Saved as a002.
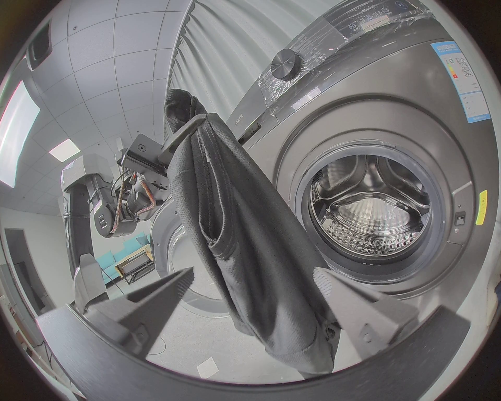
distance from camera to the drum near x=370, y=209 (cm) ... 41
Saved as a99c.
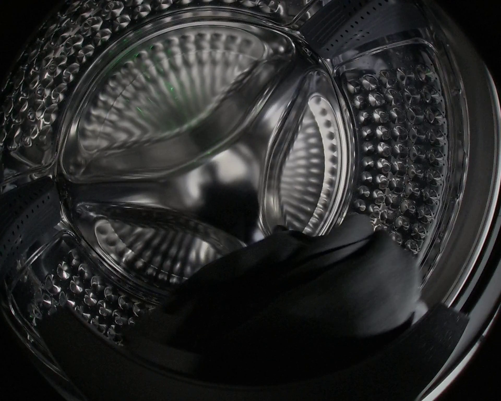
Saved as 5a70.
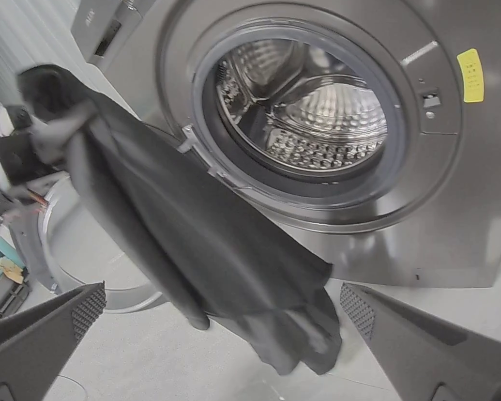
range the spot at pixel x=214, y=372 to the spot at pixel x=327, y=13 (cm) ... 83
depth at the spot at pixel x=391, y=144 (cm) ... 29
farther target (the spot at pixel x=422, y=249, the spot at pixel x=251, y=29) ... spot at pixel x=422, y=249
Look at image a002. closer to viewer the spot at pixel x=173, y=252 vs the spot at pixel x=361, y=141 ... spot at pixel x=361, y=141
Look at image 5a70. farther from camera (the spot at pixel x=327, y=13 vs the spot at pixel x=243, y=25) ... spot at pixel x=243, y=25
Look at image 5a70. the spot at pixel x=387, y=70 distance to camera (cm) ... 22
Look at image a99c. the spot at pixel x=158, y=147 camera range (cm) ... 12
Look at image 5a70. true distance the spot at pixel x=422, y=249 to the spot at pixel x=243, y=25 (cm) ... 45
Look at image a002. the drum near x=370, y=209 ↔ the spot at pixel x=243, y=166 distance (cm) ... 55
